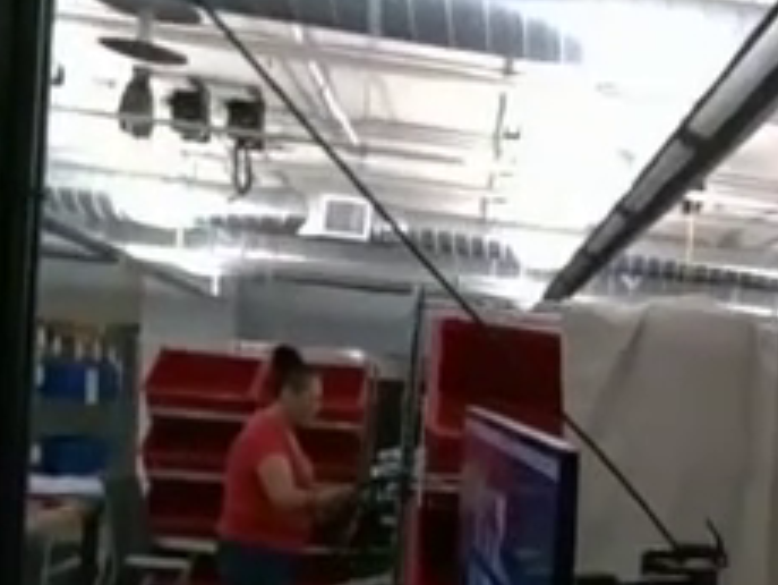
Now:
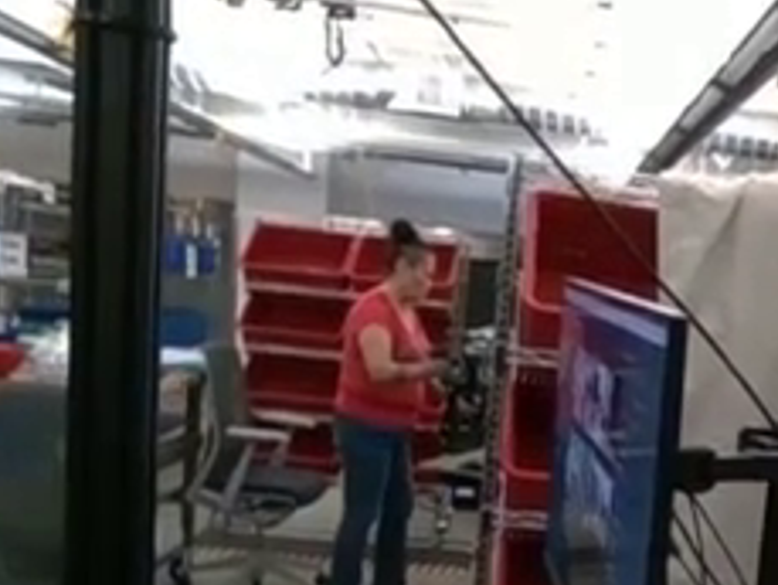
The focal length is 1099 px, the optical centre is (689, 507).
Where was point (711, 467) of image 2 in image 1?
out of view
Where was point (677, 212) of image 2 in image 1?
[579, 337]
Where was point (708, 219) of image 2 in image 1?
[609, 344]
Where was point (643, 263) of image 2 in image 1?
[546, 387]
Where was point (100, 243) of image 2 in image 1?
out of view
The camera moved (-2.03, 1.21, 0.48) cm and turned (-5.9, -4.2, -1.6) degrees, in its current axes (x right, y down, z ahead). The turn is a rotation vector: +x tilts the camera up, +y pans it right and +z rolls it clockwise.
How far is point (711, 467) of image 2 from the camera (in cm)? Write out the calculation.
Match in image 1: out of view, so can't triangulate
Depth by eye ~ 131.7 cm
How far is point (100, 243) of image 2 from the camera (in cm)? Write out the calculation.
Match in image 1: out of view, so can't triangulate
Depth by eye ~ 53.8 cm
